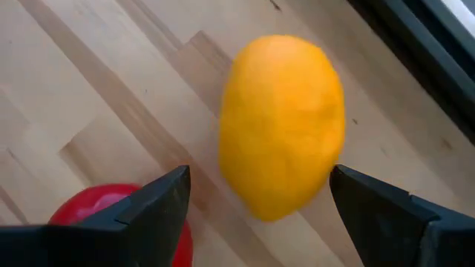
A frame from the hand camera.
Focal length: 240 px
Question: If the items were listed from top to bottom as they appear in the image, would the lemon come before the red fruit at (80, 203)?
Answer: Yes.

Question: Would pulling the lemon toward the red fruit at (80, 203) mean dragging it to the right in the image?
Answer: No.

Question: Scanning the image right to left, which of the red fruit at (80, 203) or the lemon would the arm reach last?
Answer: The red fruit.

Question: After applying np.flipud to the image, which would appear lower, the lemon or the red fruit at (80, 203)?
Answer: The lemon.

